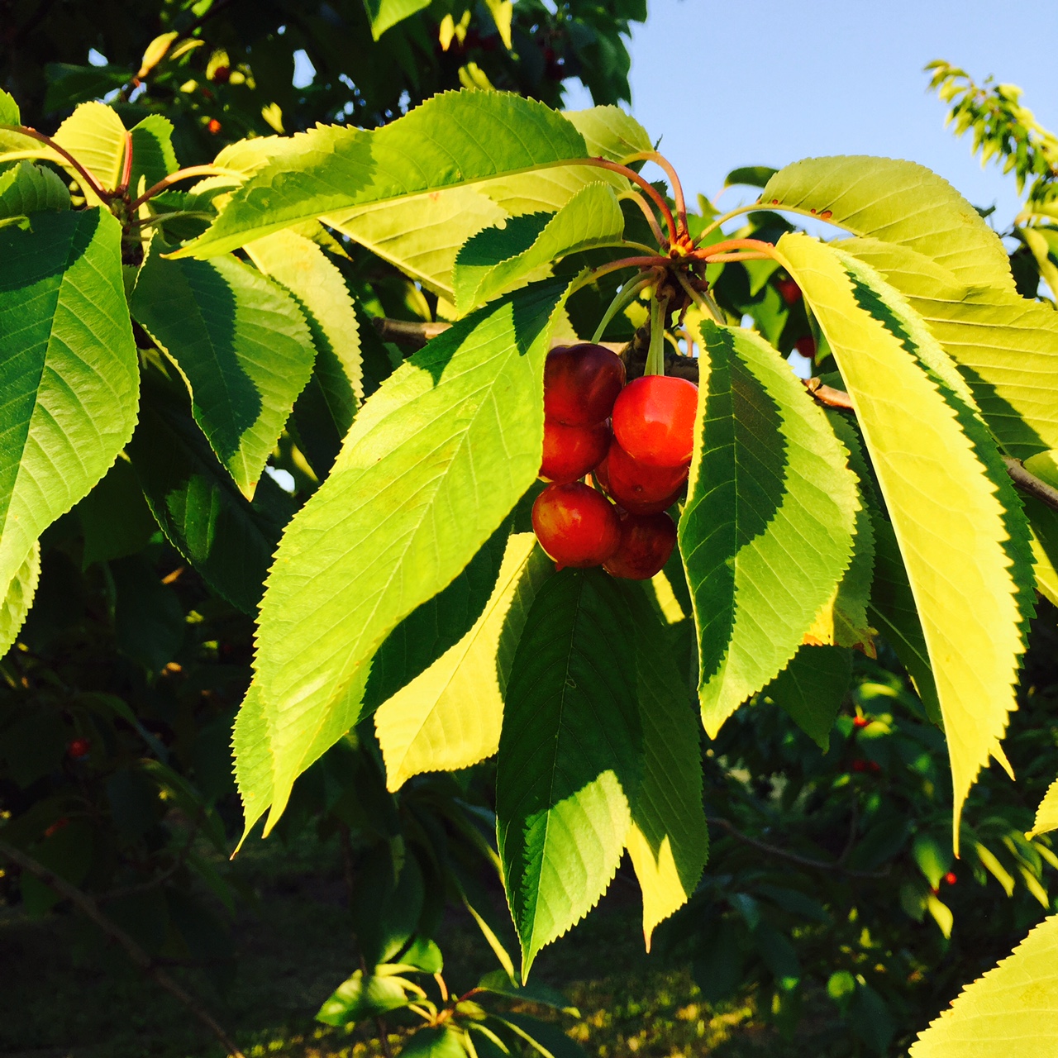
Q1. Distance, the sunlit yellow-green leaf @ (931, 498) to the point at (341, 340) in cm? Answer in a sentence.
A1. The distance separating the sunlit yellow-green leaf @ (931, 498) and the point at (341, 340) is roughly 20.9 centimetres.

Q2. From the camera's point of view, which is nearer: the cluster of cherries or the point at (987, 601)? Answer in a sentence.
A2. Between the cluster of cherries and the point at (987, 601), the one closer to the camera is the point at (987, 601).

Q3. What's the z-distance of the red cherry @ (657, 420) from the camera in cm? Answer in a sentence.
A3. The red cherry @ (657, 420) lies at roughly 36.6 centimetres from the camera.

